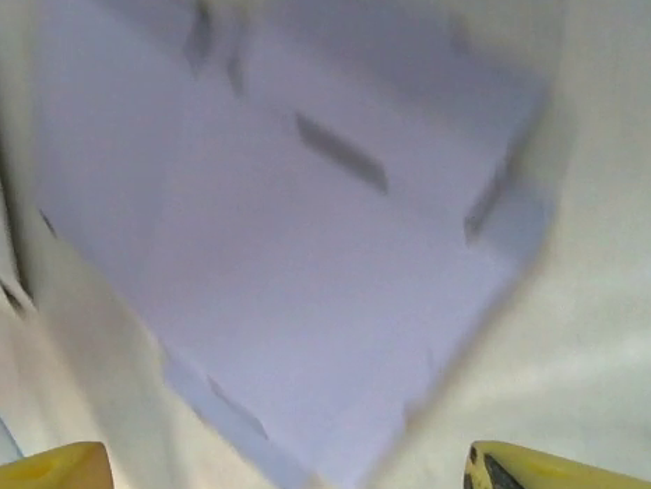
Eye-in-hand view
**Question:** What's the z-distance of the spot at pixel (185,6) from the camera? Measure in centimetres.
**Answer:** That's 29.8 centimetres.

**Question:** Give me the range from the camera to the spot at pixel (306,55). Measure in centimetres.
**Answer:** It's roughly 26.9 centimetres from the lens.

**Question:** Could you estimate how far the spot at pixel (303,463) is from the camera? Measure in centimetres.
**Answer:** 37.4 centimetres.

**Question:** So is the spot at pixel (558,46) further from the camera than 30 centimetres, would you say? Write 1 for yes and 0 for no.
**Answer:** 0

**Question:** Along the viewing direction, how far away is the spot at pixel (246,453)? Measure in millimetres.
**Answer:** Depth: 408 millimetres.

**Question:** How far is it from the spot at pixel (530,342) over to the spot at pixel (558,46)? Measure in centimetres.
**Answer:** Close to 12.7 centimetres.

